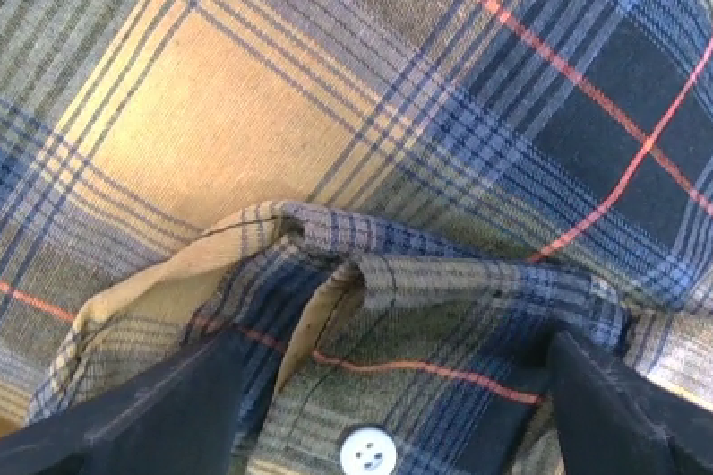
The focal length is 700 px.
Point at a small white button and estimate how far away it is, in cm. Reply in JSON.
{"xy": [368, 456], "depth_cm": 14.0}
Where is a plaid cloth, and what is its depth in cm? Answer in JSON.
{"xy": [387, 104], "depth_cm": 13.2}
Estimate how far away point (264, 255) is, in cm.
13.9
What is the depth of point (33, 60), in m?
0.13
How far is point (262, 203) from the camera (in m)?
0.14
